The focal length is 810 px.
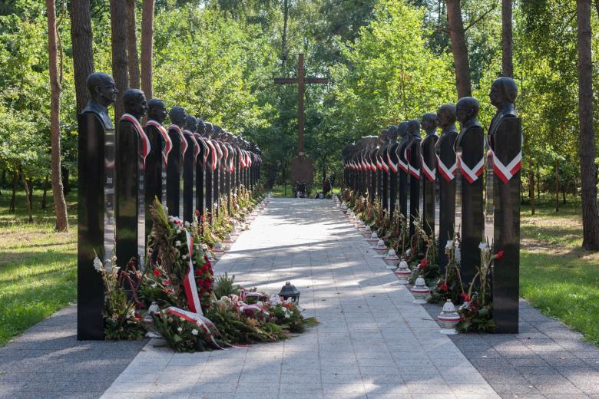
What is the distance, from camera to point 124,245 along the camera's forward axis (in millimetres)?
8898

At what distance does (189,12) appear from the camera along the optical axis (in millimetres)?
50156

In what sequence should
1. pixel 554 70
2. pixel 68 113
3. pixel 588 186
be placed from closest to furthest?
1. pixel 588 186
2. pixel 554 70
3. pixel 68 113

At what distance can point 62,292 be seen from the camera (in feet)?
33.0

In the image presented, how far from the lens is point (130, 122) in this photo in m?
8.85

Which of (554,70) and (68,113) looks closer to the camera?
(554,70)

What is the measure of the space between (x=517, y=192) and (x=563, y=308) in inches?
69.8

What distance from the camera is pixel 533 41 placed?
21.7 meters

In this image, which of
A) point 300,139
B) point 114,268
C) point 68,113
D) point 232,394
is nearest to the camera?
point 232,394

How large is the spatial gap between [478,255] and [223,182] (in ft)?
37.9

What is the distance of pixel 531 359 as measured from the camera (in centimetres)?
663

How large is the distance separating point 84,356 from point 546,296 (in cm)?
556

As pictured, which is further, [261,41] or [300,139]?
[261,41]

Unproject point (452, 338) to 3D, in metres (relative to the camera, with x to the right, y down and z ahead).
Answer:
(1.42, 1.29, 7.51)

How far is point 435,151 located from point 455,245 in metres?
1.65

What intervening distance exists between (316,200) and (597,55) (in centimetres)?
1643

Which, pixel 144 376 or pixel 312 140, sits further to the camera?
pixel 312 140

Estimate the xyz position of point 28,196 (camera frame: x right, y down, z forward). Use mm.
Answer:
(-8977, -89, 26891)

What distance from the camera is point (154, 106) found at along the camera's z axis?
34.4ft

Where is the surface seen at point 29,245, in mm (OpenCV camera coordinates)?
(-5888, 1013, 17688)

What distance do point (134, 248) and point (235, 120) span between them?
25925 millimetres

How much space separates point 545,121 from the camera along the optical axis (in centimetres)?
2297

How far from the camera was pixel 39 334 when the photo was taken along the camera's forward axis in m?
7.56
